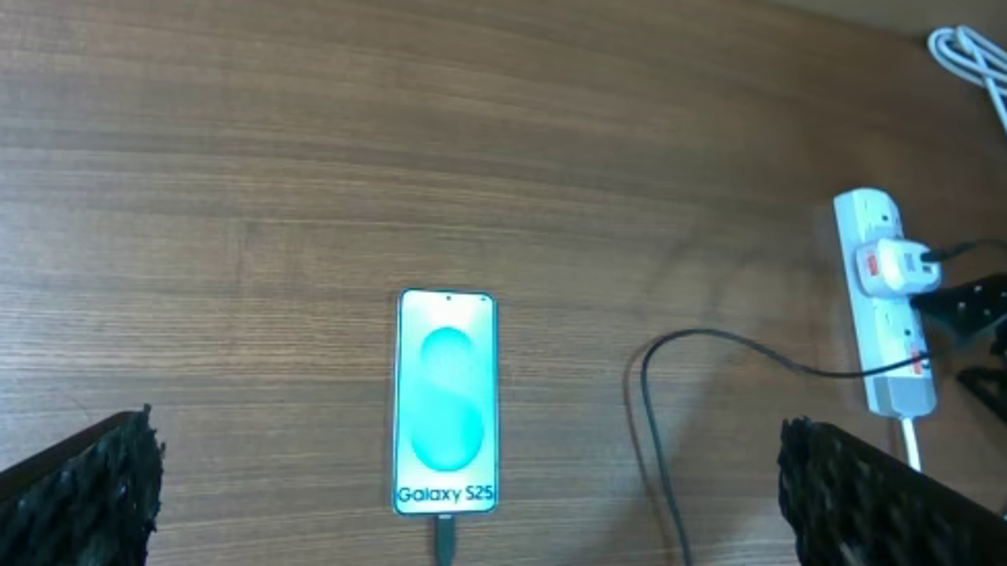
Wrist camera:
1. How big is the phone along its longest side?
Approximately 14.5 cm
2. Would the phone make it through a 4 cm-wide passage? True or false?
False
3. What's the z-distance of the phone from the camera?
Approximately 46.2 cm
